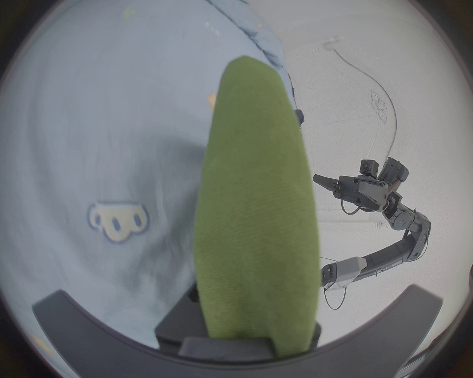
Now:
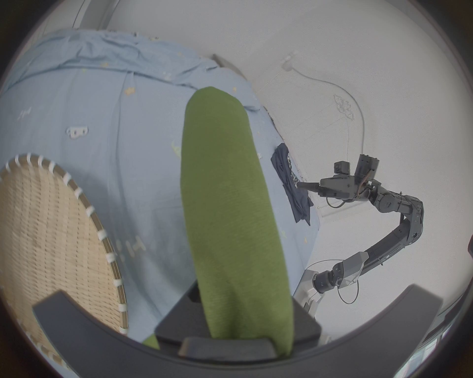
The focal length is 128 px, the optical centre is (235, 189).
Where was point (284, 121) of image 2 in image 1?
[307, 96]
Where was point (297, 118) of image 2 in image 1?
[323, 97]
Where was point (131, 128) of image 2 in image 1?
out of view
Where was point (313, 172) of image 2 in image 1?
[321, 164]
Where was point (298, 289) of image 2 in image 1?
hidden
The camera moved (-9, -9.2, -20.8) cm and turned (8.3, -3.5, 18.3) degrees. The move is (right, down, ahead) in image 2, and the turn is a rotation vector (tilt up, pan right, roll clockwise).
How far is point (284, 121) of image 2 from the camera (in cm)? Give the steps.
In image 1: (307, 96)
Lens distortion: too large to triangulate
Estimated depth ≈ 97.0 cm
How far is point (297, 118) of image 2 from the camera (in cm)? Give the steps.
In image 1: (323, 97)
Lens distortion: too large to triangulate
Estimated depth ≈ 89.2 cm
